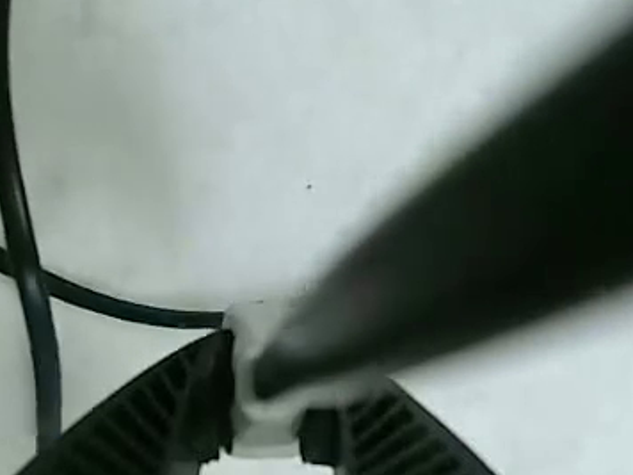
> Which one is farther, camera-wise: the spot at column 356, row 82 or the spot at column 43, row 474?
the spot at column 356, row 82
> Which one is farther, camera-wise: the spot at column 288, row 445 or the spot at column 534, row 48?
the spot at column 534, row 48
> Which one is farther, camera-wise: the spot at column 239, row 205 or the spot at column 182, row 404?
the spot at column 239, row 205
